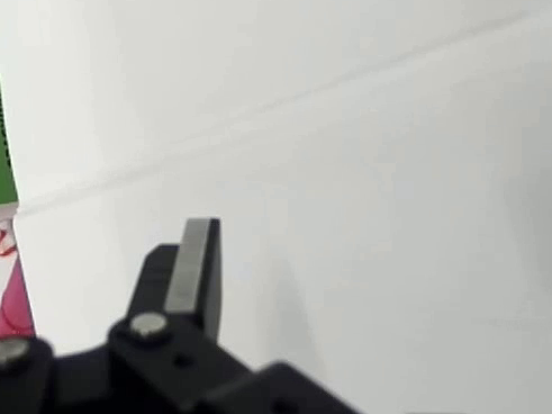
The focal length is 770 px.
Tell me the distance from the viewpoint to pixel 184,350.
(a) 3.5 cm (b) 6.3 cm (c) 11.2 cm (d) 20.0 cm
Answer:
(c) 11.2 cm
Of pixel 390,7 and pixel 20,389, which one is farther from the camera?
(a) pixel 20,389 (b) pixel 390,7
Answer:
(b) pixel 390,7
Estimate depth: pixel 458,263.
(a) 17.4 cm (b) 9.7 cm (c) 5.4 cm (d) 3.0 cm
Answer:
(a) 17.4 cm
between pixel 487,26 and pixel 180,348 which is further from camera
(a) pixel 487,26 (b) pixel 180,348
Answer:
(a) pixel 487,26
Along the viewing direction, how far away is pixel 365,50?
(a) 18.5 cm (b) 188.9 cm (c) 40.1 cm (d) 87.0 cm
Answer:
(a) 18.5 cm
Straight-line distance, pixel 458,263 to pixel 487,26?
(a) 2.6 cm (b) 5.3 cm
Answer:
(b) 5.3 cm
